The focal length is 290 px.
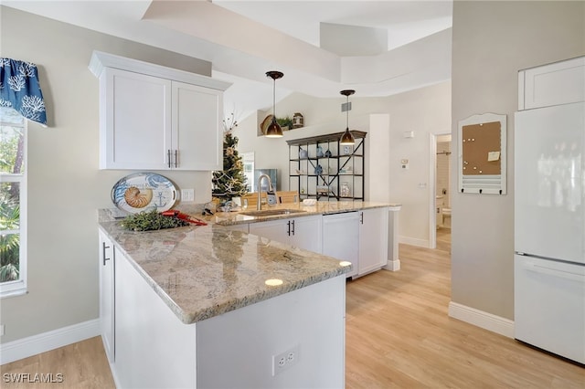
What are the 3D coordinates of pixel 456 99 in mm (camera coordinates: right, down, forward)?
(1522, -878, 2680)

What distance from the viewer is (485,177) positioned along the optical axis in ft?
8.17

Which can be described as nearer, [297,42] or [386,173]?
[297,42]

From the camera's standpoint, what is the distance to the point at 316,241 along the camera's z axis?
10.2 feet

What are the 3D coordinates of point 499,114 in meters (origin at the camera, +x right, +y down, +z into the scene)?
(1.72, -0.66, 2.40)

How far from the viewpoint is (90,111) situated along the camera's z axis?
2365mm

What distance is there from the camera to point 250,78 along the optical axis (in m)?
3.30

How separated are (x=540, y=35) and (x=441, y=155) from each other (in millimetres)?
5589

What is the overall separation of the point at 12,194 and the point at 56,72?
3.23ft

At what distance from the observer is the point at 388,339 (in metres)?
2.35

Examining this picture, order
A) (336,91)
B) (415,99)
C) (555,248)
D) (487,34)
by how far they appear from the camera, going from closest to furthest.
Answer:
(555,248), (487,34), (336,91), (415,99)

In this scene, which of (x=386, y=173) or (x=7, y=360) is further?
(x=386, y=173)

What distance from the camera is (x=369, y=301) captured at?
3061 millimetres

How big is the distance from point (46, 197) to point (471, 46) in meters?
3.74

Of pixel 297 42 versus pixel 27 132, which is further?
pixel 297 42

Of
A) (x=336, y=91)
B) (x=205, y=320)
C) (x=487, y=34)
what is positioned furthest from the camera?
(x=336, y=91)

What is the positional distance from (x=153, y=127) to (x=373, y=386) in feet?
8.03

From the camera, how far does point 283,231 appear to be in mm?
2838

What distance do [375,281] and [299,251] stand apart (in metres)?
2.56

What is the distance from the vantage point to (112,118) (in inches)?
84.8

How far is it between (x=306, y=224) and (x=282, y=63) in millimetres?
1675

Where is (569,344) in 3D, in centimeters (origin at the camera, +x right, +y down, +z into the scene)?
(195, 106, 203)

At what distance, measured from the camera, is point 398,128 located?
5797mm
